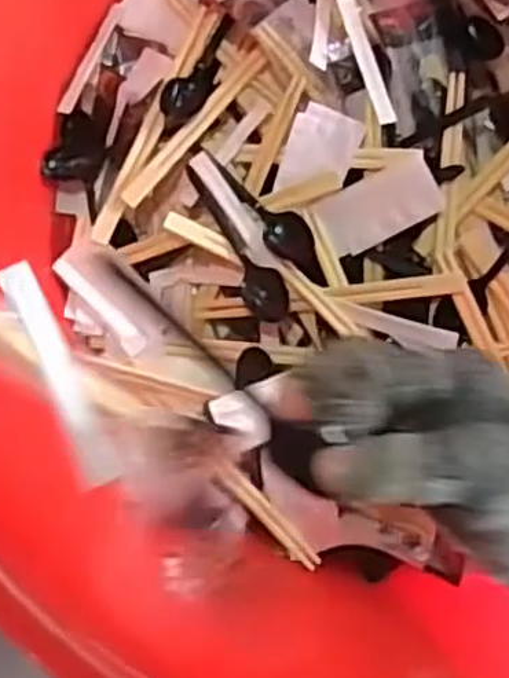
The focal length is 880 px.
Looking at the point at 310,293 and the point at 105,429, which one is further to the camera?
the point at 310,293

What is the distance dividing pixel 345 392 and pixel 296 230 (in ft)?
0.90

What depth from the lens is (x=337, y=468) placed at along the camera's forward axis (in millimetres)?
300

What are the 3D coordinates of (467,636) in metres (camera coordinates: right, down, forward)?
(0.123, 0.172, 0.514)

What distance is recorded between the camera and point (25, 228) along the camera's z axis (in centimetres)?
59.7

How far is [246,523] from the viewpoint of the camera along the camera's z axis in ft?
1.95

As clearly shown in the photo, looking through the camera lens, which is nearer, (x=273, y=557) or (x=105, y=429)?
(x=105, y=429)

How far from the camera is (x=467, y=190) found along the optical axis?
582 mm

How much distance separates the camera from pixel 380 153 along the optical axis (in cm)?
56.7

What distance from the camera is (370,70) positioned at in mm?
557

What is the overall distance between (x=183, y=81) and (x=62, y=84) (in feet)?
0.28

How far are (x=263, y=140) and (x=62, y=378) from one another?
30.2 cm

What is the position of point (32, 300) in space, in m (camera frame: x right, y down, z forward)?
(-0.085, -0.015, 0.338)

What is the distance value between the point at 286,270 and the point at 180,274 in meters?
0.08

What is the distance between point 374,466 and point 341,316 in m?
0.29

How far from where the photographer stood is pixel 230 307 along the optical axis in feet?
2.05

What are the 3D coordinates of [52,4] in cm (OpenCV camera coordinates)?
(-13.3, -22.1, 57.6)

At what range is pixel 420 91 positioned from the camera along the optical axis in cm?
56.8

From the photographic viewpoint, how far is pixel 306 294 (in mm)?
584

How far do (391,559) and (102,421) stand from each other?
303 mm
